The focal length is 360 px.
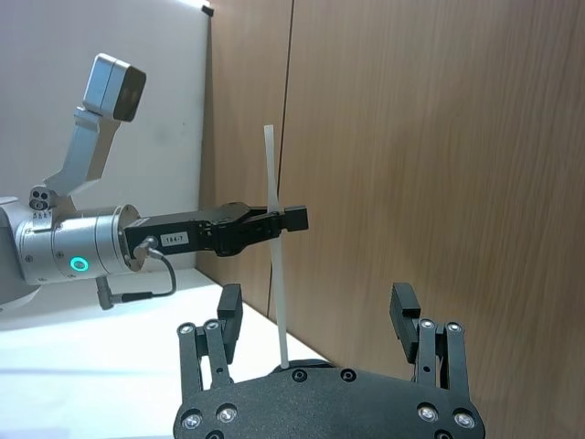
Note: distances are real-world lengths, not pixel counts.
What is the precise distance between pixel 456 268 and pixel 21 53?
2.929ft

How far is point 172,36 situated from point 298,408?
0.980 metres

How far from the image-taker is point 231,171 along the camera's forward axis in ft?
2.805

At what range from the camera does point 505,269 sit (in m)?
0.382

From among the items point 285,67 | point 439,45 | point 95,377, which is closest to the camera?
point 439,45

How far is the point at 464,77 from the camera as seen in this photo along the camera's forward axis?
0.409 meters

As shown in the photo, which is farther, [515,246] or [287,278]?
[287,278]

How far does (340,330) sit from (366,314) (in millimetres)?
67

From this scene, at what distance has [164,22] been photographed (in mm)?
871

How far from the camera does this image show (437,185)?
0.441 m

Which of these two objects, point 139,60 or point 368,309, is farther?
point 139,60

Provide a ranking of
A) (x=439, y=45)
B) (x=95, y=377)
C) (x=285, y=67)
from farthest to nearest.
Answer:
(x=285, y=67) > (x=95, y=377) > (x=439, y=45)

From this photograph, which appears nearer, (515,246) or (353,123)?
(515,246)

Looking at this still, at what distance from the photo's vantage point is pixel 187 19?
0.902m

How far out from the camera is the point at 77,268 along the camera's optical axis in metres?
0.322

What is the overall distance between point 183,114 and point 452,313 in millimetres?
797

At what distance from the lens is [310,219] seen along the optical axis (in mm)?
636

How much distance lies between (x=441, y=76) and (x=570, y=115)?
0.485 ft

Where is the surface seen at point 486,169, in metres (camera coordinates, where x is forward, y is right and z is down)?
(0.394, 0.213, -0.054)

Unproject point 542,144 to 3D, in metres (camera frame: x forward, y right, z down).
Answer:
(0.350, 0.245, -0.073)

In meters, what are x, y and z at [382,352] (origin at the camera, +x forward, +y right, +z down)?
(0.518, 0.129, 0.193)

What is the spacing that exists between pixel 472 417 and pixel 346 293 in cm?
47.4

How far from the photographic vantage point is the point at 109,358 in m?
0.539
